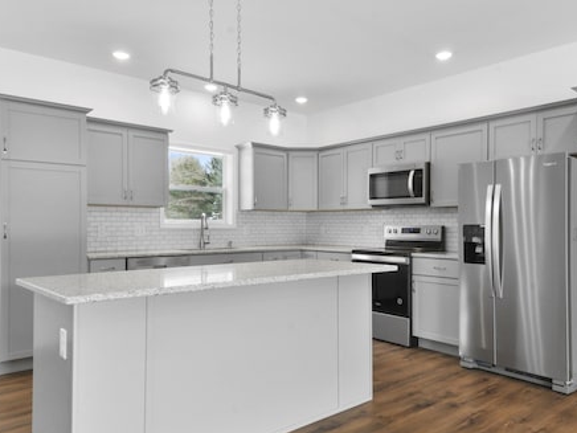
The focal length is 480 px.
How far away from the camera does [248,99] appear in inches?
242

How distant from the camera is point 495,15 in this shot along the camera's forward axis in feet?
11.7

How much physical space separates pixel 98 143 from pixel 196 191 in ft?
4.66

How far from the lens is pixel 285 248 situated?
19.4ft

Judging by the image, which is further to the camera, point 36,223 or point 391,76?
point 391,76

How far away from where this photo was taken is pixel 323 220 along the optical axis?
6.66m

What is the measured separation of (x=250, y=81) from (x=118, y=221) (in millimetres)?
2090

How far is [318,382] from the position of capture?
3011mm

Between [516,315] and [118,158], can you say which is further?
[118,158]

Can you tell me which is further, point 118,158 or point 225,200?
point 225,200

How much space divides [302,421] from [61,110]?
3.29 m

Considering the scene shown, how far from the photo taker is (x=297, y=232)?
6.80 meters

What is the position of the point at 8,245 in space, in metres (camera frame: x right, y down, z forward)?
(-2.27, 0.23, 4.04)

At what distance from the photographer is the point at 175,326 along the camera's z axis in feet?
7.83

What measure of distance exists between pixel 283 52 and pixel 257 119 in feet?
6.64

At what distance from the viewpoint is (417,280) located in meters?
4.72

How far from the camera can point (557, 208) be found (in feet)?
11.2

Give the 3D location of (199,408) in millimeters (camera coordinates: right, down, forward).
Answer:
(-446, 967, 2460)

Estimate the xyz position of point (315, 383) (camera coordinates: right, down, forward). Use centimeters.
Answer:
(17, 104, 300)

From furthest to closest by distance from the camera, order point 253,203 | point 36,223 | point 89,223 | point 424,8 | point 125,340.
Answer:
point 253,203, point 89,223, point 36,223, point 424,8, point 125,340

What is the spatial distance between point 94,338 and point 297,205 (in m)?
4.40

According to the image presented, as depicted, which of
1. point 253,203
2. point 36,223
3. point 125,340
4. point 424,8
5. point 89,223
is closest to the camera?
point 125,340

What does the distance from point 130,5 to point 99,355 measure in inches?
102
